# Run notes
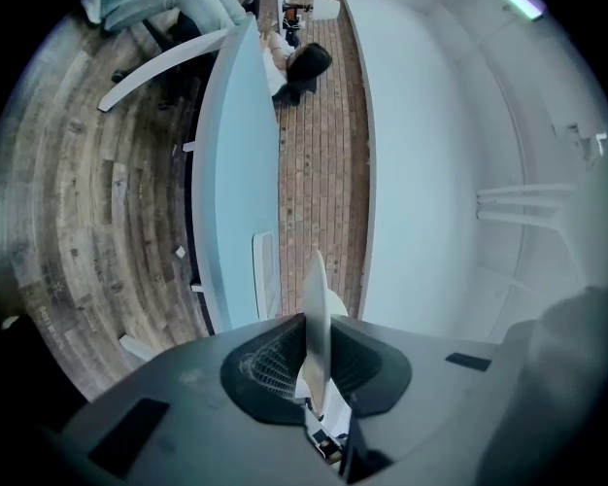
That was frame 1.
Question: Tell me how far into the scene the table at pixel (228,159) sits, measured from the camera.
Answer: Roughly 10.3 inches.

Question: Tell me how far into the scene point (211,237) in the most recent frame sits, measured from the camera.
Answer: Roughly 9.7 inches.

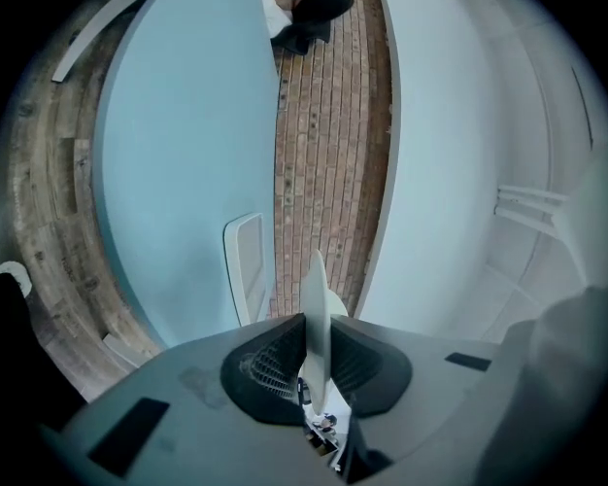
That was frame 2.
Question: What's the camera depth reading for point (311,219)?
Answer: Roughly 35.4 inches.

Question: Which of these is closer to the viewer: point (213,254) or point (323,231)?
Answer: Point (213,254).

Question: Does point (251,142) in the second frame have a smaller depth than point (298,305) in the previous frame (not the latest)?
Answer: Yep.

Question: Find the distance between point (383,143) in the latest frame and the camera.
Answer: Roughly 28.8 inches.

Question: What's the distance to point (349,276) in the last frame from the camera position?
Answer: Roughly 42.7 inches.

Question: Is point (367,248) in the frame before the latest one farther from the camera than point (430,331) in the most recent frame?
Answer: Nope.

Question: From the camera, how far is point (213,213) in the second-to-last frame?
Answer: Roughly 9.3 inches.

